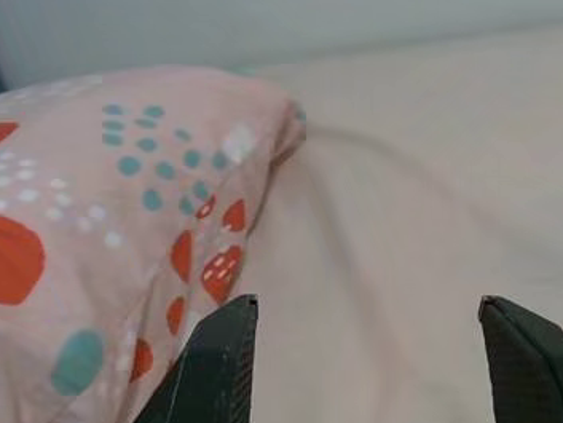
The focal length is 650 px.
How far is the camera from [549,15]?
776 millimetres

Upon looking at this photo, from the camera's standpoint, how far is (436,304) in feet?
1.232

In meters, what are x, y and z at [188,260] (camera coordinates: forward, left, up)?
(0.391, 0.055, -0.030)

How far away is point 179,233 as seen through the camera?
38.8 centimetres

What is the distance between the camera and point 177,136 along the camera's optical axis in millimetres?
432

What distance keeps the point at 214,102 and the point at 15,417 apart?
0.297 metres

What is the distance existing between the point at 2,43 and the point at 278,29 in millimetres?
404

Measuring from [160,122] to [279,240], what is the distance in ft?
0.406

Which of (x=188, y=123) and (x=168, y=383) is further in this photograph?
(x=188, y=123)

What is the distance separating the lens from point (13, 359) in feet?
0.861

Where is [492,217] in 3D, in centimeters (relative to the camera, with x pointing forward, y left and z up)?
(44.2, -14.6, -0.4)

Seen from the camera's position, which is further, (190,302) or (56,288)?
(190,302)

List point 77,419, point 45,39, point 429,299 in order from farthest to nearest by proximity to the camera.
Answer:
point 45,39
point 429,299
point 77,419

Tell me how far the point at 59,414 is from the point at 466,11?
2.283 ft

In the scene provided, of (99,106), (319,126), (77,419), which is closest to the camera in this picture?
(77,419)

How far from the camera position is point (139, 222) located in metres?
0.359

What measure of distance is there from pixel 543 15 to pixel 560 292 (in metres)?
0.530

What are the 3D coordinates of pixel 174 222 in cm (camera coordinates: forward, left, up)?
(38.6, 6.2, -0.7)

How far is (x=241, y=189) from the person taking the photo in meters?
0.470

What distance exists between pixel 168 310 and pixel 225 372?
0.285m

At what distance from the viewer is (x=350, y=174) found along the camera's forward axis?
0.541 metres

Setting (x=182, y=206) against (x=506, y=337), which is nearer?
(x=506, y=337)

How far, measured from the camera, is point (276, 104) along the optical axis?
56.3cm
